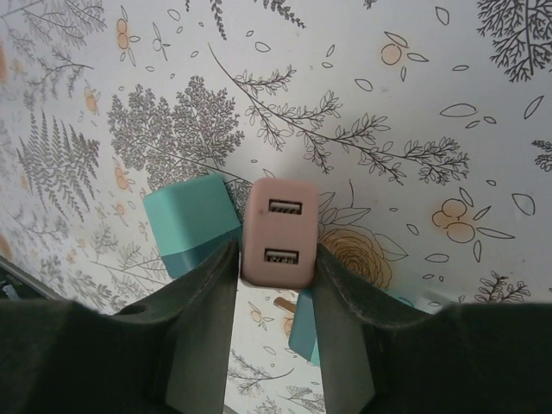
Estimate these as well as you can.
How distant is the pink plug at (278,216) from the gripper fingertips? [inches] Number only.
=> 1.1
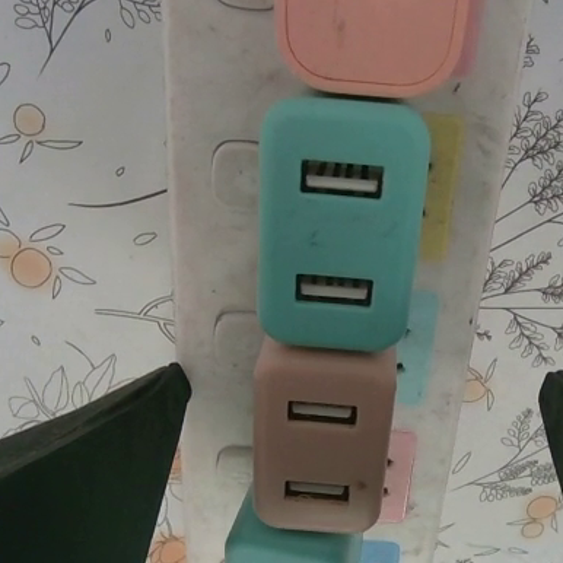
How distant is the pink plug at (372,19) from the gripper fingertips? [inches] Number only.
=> 3.5
